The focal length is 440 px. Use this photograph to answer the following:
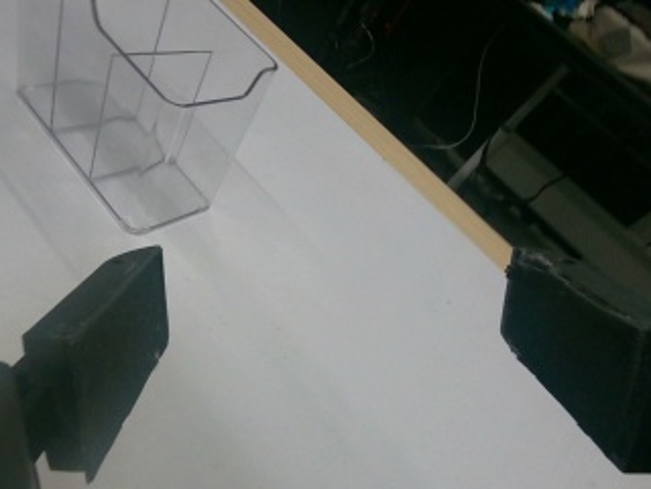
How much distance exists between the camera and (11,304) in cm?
17.9

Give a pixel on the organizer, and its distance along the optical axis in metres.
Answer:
[147,123], 0.186 metres

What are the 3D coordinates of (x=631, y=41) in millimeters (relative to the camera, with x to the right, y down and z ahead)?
(671, -446, 1016)

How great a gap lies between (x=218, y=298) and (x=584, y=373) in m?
0.186

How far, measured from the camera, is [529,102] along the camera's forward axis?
1596mm

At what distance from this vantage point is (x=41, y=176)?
22.5 cm

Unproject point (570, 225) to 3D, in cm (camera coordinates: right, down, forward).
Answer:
(85.2, -6.8, 160.0)

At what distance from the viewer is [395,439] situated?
9.21 inches

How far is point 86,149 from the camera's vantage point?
0.739ft

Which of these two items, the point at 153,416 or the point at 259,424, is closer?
the point at 153,416

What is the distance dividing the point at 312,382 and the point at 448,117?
5.762 feet

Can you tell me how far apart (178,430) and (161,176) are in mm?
115

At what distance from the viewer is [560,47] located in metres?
1.074

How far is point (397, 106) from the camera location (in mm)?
1915

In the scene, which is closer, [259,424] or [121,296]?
[121,296]

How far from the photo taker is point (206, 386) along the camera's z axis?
0.658 ft

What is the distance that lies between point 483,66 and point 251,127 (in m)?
1.594
